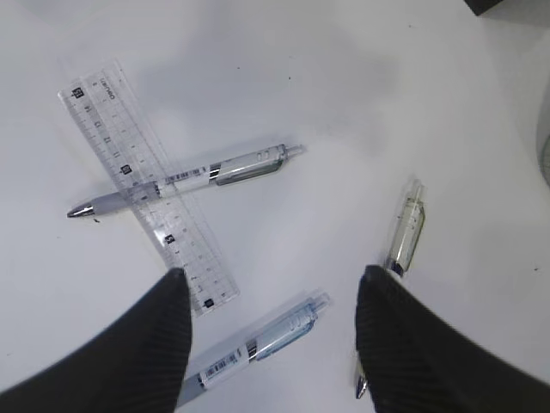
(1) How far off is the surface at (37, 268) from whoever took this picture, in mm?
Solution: About 260 mm
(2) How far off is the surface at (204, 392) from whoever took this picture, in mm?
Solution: About 270 mm
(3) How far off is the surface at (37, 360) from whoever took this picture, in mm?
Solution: About 261 mm
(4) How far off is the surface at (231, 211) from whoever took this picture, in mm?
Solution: About 276 mm
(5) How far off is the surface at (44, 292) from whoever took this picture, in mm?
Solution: About 261 mm
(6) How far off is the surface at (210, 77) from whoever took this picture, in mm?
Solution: About 271 mm
